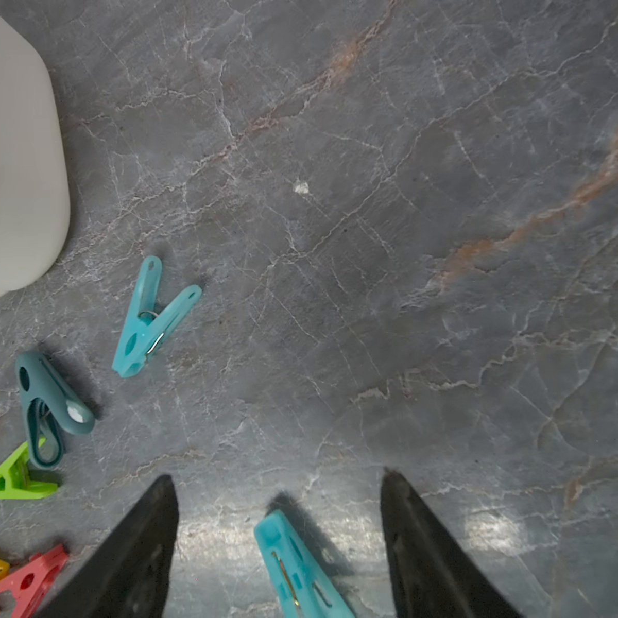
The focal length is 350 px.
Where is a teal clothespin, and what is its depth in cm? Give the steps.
Location: (296, 566)
Endpoints: (275, 590), (317, 562)
Size in the image = sqrt((317 - 275)^2 + (590 - 562)^2) = 50 px
True size ≈ 2.1 cm
Depth = focal length * true size / size in the image = 350 * 2.1 / 50 = 14.7 cm
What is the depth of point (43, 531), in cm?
18.9
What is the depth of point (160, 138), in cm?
18.2
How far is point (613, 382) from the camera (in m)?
0.12
